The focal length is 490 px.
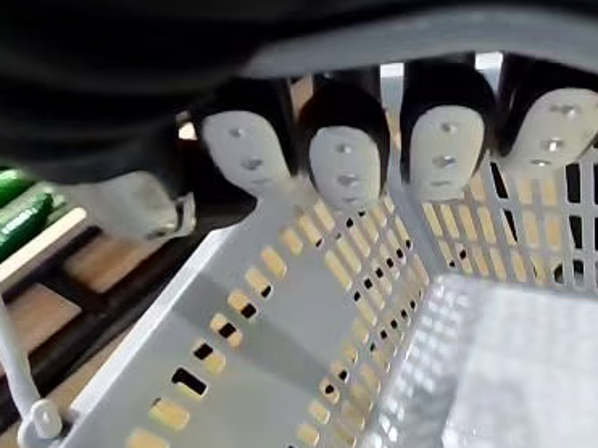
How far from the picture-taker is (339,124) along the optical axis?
84 mm

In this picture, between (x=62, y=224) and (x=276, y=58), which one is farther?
(x=62, y=224)

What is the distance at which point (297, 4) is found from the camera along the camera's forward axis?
0.205ft

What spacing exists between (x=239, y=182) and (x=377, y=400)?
273mm

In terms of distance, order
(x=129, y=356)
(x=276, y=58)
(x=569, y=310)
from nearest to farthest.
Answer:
1. (x=276, y=58)
2. (x=129, y=356)
3. (x=569, y=310)

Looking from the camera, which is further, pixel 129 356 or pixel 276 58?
pixel 129 356

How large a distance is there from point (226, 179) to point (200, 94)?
0.086 ft

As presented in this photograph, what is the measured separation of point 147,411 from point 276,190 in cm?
14.2

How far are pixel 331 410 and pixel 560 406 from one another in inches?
5.38

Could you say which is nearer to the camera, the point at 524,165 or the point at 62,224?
the point at 524,165

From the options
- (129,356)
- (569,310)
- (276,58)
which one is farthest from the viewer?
(569,310)

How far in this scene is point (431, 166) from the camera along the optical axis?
95 millimetres

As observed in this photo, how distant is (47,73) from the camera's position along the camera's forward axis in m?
0.059

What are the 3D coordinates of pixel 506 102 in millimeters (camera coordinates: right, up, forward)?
(37, 22, 84)

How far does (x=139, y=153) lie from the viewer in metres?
0.075

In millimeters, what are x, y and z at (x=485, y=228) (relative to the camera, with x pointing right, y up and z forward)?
(132, -3, 335)

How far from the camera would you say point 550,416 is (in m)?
0.283

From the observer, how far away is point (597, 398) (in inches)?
10.92

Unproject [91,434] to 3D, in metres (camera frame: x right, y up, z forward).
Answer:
(-0.074, -0.076, 0.187)

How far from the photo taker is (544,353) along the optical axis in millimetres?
299

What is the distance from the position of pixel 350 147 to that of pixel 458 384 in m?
0.272

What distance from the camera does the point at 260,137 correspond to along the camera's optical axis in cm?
8.4
